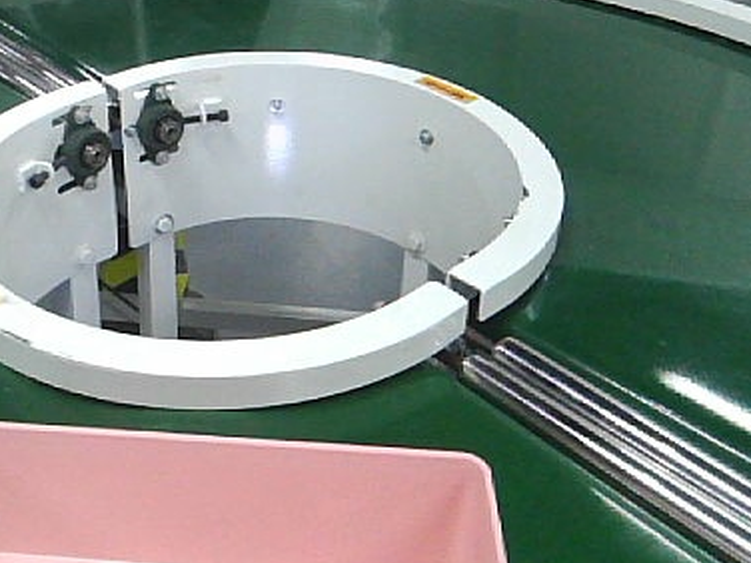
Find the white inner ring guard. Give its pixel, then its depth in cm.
(432, 168), 119.1 cm
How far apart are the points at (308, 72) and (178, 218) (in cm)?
25.7
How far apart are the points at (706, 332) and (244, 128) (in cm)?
62.2
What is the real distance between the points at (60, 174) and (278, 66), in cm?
30.8
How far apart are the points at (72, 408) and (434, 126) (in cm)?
59.1
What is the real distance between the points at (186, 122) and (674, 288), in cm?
60.1
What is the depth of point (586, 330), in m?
0.837
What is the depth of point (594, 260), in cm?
93.0
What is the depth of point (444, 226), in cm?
119.5
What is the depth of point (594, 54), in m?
1.383
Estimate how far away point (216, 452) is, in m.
0.577
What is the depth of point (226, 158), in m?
1.292
